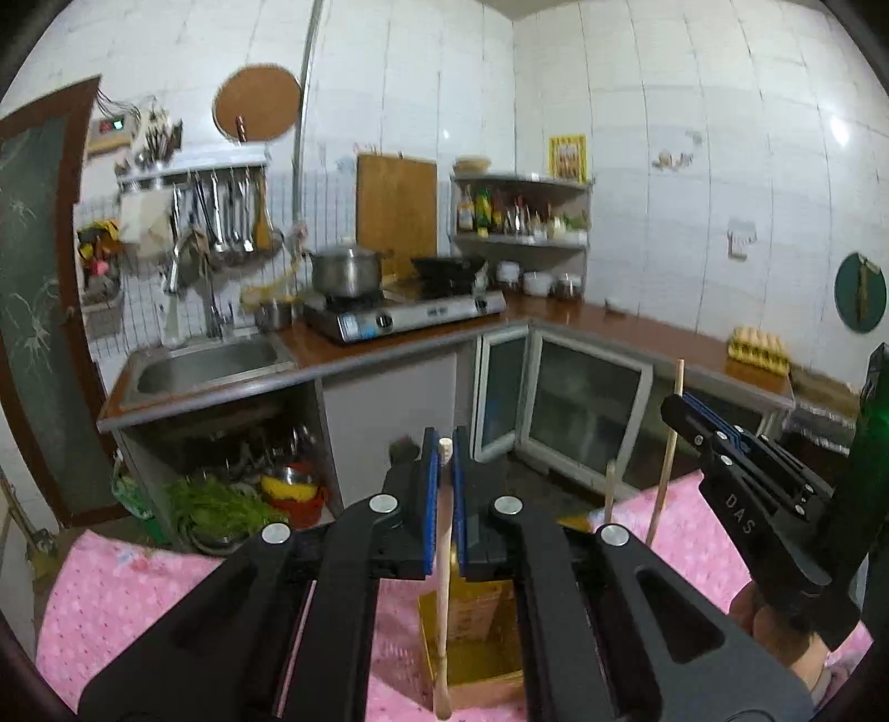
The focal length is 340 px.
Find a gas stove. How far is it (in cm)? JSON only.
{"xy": [396, 309], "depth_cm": 104.7}
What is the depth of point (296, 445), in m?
1.169
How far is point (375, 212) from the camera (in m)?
1.390
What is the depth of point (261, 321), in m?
1.134
